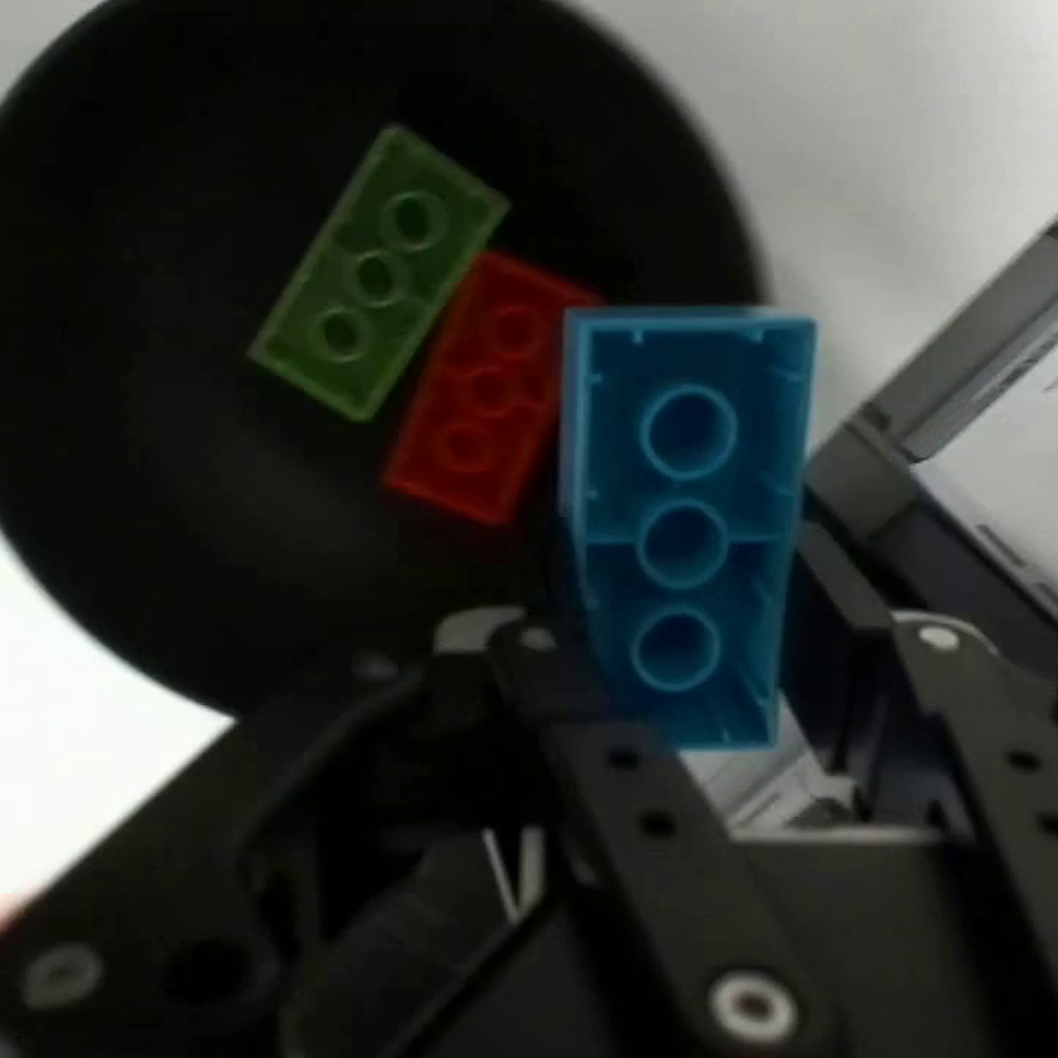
Input: Given the red block at (490,390) and the blue block at (682,490), return the one farther from the camera. Reply in plain English.
Output: the red block
Input: How far are the blue block at (682,490) and the red block at (490,390) from each other? Use centimeters. Round it. Reply in plain English.
Output: 11 cm
Input: How wide is the green block at (379,275), for grasping purposes? Use centimeters. Round it. Reply in plain English.
Output: The green block at (379,275): about 3 cm.
